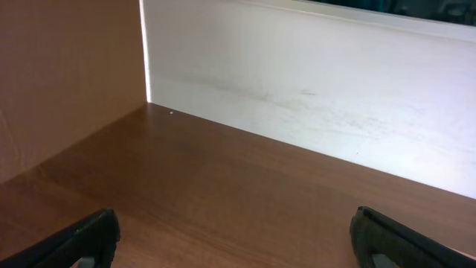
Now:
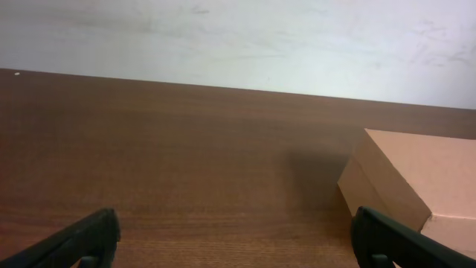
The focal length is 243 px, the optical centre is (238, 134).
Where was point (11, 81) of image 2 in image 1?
[167, 118]
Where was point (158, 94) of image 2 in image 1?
[260, 148]
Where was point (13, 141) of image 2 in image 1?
[171, 169]
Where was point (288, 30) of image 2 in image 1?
[382, 118]
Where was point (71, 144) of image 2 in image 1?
[202, 180]
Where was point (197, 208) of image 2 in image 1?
[278, 257]
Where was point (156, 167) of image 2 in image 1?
[254, 214]
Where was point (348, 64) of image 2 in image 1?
[441, 157]
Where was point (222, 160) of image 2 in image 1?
[302, 222]
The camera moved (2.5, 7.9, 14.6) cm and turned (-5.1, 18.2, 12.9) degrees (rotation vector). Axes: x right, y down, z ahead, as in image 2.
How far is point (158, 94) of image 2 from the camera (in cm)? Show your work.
Same point in image 1: (260, 148)
Lens distortion: small
Without the rotation = (260, 148) rotated by (5.1, -18.2, -12.9) degrees = (183, 130)
Parallax in y = 130 − 94 = 36 px
Pixels from centre = 130 − 134 = -4 px
Depth = (focal length × move down − pixels from centre × move ahead) ÷ parallax = (243 × 7.9 − (-4) × 14.6) ÷ 36 = (1919.7 − (-58.4)) ÷ 36 = 1978.1 ÷ 36 = 54.9 cm
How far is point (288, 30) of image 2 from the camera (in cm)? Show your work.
Same point in image 1: (382, 118)
Lens distortion: small
Without the rotation = (382, 118) rotated by (5.1, -18.2, -12.9) degrees = (285, 79)
Parallax in y = 79 − 30 = 49 px
Pixels from centre = 79 − 134 = -55 px
Depth = (focal length × move down − pixels from centre × move ahead) ÷ parallax = (243 × 7.9 − (-55) × 14.6) ÷ 49 = (1919.7 − (-803)) ÷ 49 = 2722.7 ÷ 49 = 55.6 cm
